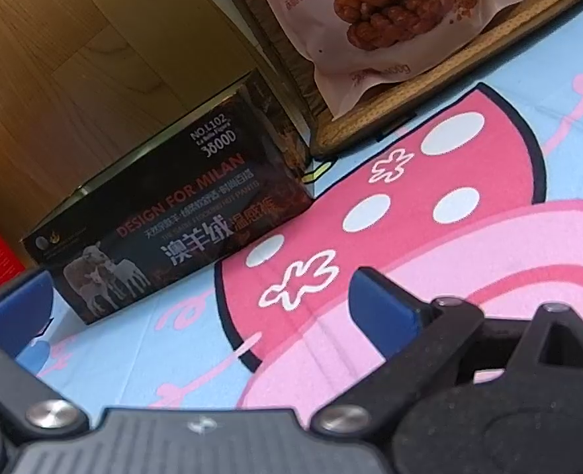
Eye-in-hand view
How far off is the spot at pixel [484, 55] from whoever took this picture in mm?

302 mm

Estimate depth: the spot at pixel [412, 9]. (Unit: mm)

343 mm

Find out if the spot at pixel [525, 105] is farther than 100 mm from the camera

yep

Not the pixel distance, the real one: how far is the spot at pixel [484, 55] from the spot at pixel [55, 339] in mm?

397 mm

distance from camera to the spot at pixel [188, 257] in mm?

333 mm

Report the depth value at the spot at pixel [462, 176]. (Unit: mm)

233 mm

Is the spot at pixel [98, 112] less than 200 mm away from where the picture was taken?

nope

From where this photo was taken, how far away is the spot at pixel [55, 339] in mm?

377 mm

